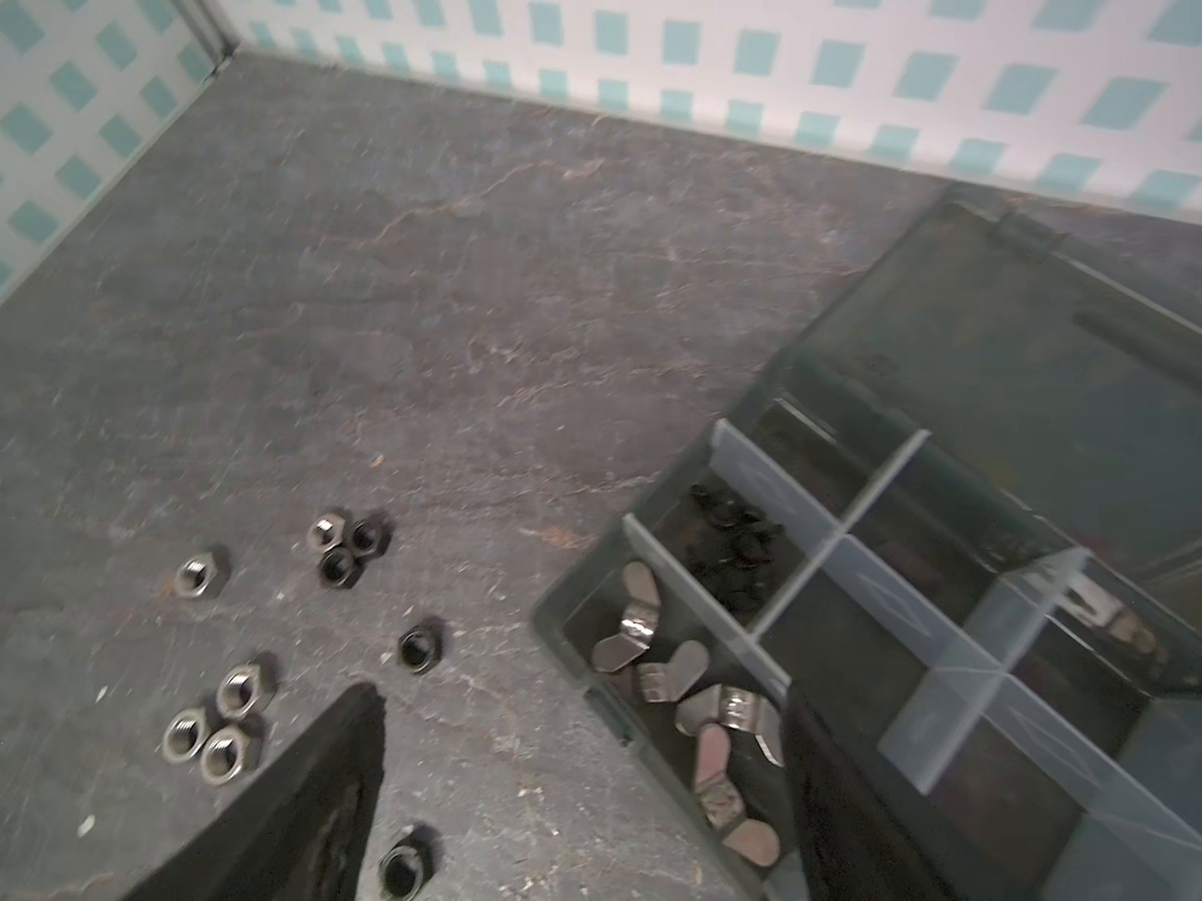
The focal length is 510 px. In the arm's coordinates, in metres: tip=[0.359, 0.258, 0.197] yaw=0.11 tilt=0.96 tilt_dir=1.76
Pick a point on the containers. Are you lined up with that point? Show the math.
Containers: pixel (880, 484)
Spot straight below the gripper: (617, 725)
Error right in the picture: about 0.122 m
Error up in the picture: about 0.091 m
Picture right, in the arm's axes = (cos(yaw), sin(yaw)) = (cos(0.11), sin(0.11)) = (0.994, 0.110)
Picture up, in the arm's axes = (-sin(yaw), cos(yaw)) = (-0.110, 0.994)
Move = error right * picture right + error up * picture up = 0.122 * (0.994, 0.110) + 0.091 * (-0.110, 0.994) = (0.111, 0.104) m
New position = tip + move = (0.359, 0.258) + (0.111, 0.104) = (0.470, 0.362) m
Distance to move = sqrt(0.111^2 + 0.104^2) = 0.152 m
Lined up (within 0.02 m)? 0.152 >= 0.02, so no
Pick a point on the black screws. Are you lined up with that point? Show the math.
Black screws: pixel (732, 538)
Spot straight below the gripper: (617, 725)
Error right in the picture: about 0.063 m
Error up in the picture: about 0.085 m
Picture right, in the arm's axes = (cos(yaw), sin(yaw)) = (cos(0.11), sin(0.11)) = (0.994, 0.110)
Picture up, in the arm's axes = (-sin(yaw), cos(yaw)) = (-0.110, 0.994)
Move = error right * picture right + error up * picture up = 0.063 * (0.994, 0.110) + 0.085 * (-0.110, 0.994) = (0.053, 0.091) m
New position = tip + move = (0.359, 0.258) + (0.053, 0.091) = (0.412, 0.349) m
Distance to move = sqrt(0.053^2 + 0.091^2) = 0.105 m
Lined up (within 0.02 m)? 0.105 >= 0.02, so no
